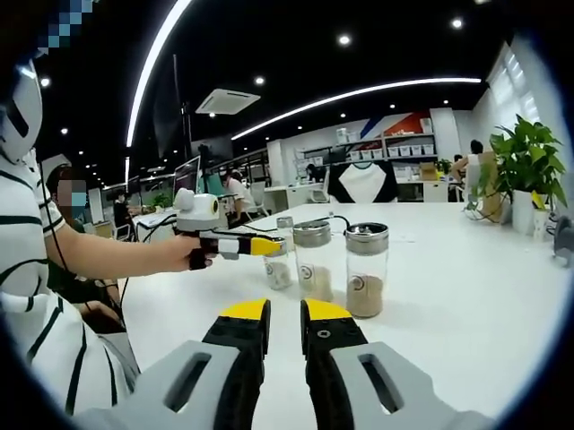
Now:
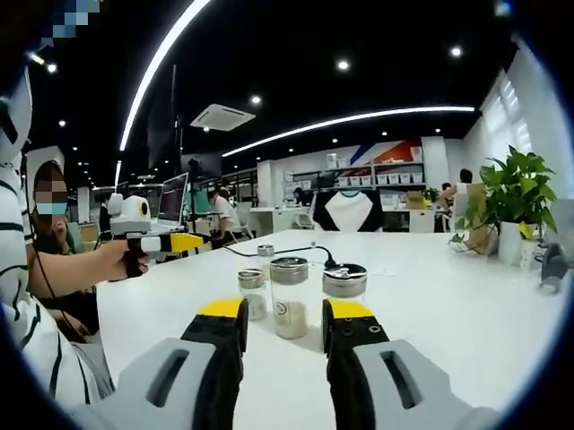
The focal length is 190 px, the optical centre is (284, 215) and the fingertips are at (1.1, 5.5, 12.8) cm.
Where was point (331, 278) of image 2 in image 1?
[354, 234]
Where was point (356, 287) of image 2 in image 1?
[379, 242]
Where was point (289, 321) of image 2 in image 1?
[314, 285]
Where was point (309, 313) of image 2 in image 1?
[334, 278]
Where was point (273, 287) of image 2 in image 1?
[297, 251]
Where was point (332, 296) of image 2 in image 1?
[355, 253]
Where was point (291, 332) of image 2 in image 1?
[318, 296]
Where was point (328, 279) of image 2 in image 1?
[351, 236]
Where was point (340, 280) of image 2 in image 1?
[363, 236]
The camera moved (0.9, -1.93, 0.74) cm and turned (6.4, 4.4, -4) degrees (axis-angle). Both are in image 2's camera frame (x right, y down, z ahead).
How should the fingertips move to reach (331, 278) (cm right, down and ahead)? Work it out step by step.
In image 1: (354, 234)
Lens distortion: too large to triangulate
Depth by eye: about 19.4 cm
Right of the camera: about 5.1 cm
Down from the camera: about 6.9 cm
Offset = (right, down, depth) - fingertips = (5.1, 6.9, 19.4) - (1.1, 5.5, 12.8) = (4.0, 1.4, 6.6) cm
Would closing now pinch that exact spot? no
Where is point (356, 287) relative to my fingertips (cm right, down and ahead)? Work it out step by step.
In image 1: (379, 242)
Lens distortion: too large to triangulate
Depth by eye: about 18.5 cm
Right of the camera: about 7.8 cm
Down from the camera: about 7.8 cm
Offset = (right, down, depth) - fingertips = (7.8, 7.8, 18.5) - (1.1, 5.5, 12.8) = (6.7, 2.3, 5.7) cm
Would closing now pinch that exact spot? no
